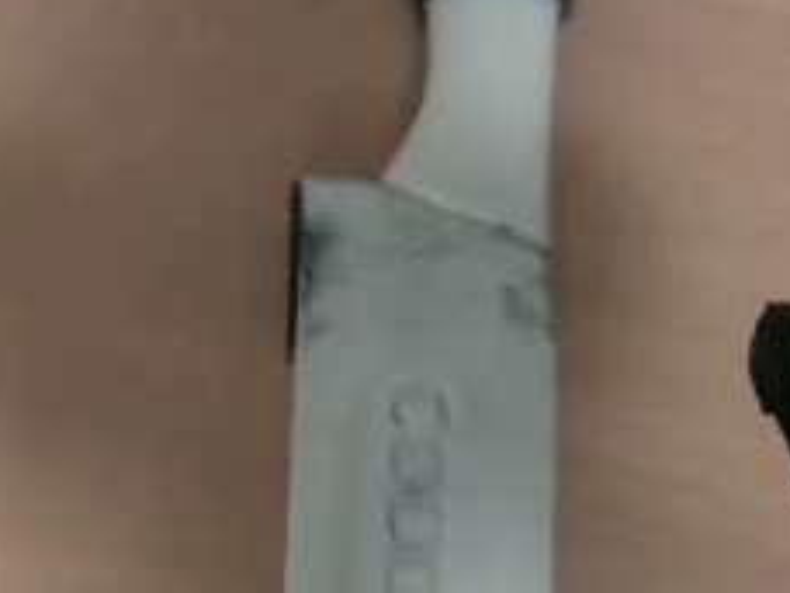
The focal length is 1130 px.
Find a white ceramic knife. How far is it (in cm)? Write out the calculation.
Position in the image: (420, 511)
Edges: (295, 342), (555, 351)
Span in pixels = sqrt((555 - 295)**2 + (351 - 342)**2) = 260 px
Physical span ~ 4.4 cm
Distance from the camera = focal length * physical span / span in pixels = 1130 * 4.4 / 260 = 19.1 cm
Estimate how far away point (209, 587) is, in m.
0.195
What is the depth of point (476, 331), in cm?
19.1
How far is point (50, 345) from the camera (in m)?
0.205
